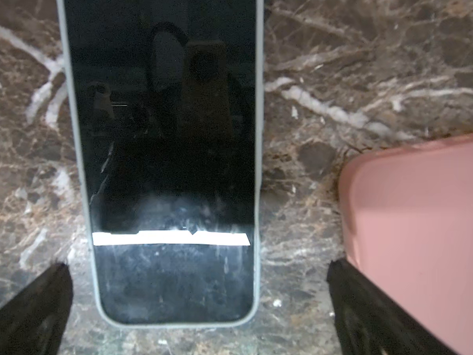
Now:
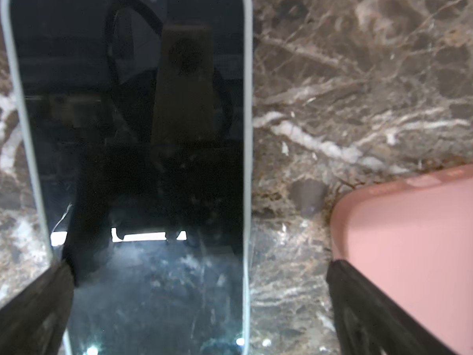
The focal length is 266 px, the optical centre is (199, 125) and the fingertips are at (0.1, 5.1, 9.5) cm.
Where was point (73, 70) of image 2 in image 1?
[110, 35]
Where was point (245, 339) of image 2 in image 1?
[256, 297]
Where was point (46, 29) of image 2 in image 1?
out of view
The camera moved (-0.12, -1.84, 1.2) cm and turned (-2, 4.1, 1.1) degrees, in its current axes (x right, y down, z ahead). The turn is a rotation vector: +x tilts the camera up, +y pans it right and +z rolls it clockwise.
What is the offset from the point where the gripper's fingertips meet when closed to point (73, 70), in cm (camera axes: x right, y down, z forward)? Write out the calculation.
Same point in image 1: (110, 35)
Lens distortion: small
Without the rotation = (110, 35) rotated by (2, -4.1, -1.1) degrees = (85, 24)
Parallax in y = 24 - 70 = -46 px
Pixels from centre = 24 - 125 = -101 px
Depth = (focal length * move down - pixels from centre * move ahead) / parallax = (266 * (-1.84) - (-101) * 1.2) / (-46) = (-489.44 - (-121.2)) / (-46) = -368.24 / (-46) = 8.0 cm
Right of the camera: about -3.8 cm
Down from the camera: about -1.5 cm
From the fingertips = (right, down, depth) - fingertips = (-3.8, -1.5, 8.0) - (0.1, 5.1, 9.5) = (-3.9, -6.6, -1.5) cm
If I closed now, would that point be between the fingertips? no
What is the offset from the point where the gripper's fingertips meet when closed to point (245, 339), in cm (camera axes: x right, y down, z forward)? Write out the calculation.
Same point in image 1: (256, 297)
Lens distortion: small
Without the rotation = (256, 297) rotated by (2, -4.1, -1.1) degrees = (238, 281)
Parallax in y = 281 - 339 = -58 px
Pixels from centre = 281 - 125 = 156 px
Depth = (focal length * move down - pixels from centre * move ahead) / parallax = (266 * (-1.84) - 156 * 1.2) / (-58) = (-489.44 - 187.2) / (-58) = -676.64 / (-58) = 11.7 cm
Right of the camera: about 2.0 cm
Down from the camera: about 8.8 cm
From the fingertips = (right, down, depth) - fingertips = (2.0, 8.8, 11.7) - (0.1, 5.1, 9.5) = (1.9, 3.7, 2.2) cm
If I closed now, would that point be between the fingertips? no
